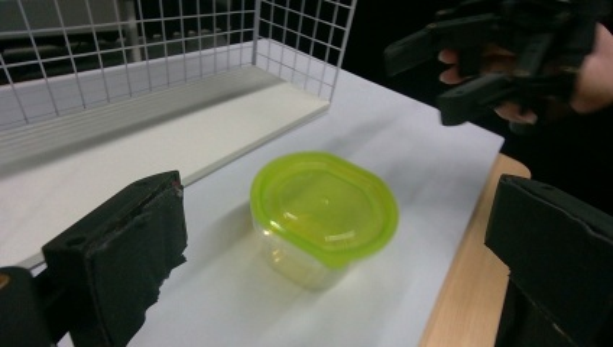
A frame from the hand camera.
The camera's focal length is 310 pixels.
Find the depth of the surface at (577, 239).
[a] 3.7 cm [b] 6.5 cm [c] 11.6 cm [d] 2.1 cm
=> [b] 6.5 cm
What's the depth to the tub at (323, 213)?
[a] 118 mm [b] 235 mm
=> [b] 235 mm
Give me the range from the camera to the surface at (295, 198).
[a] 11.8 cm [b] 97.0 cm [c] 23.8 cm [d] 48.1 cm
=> [c] 23.8 cm
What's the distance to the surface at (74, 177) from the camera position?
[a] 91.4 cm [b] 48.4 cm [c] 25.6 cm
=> [c] 25.6 cm
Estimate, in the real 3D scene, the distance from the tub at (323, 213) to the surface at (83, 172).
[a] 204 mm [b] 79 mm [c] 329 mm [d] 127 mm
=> [a] 204 mm
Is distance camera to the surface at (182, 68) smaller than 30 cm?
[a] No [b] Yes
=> [a] No
